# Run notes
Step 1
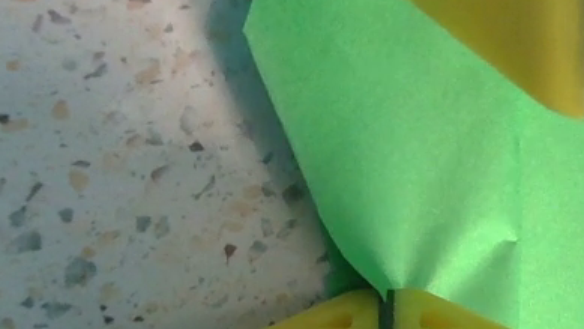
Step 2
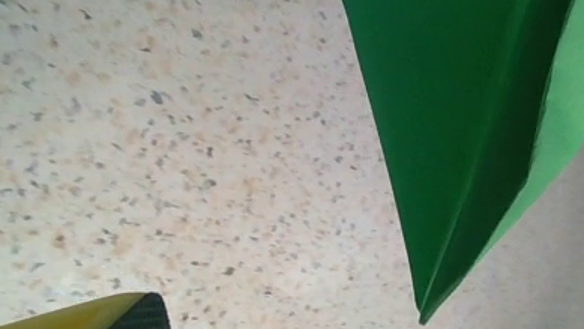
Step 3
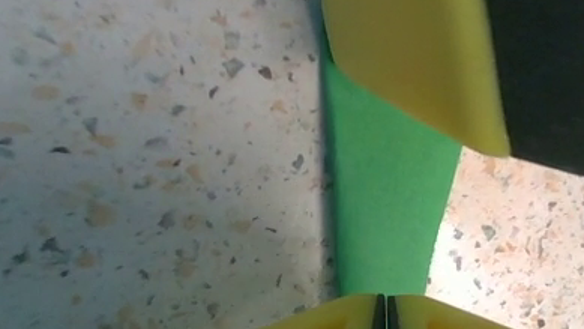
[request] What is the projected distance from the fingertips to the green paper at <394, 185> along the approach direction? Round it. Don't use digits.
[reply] One inch.
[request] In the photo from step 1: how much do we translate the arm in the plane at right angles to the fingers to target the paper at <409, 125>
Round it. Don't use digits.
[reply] Right by zero inches / up by one inch.
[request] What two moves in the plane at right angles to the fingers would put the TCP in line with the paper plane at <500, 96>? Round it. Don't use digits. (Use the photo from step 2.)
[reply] Right by one inch / up by one inch.
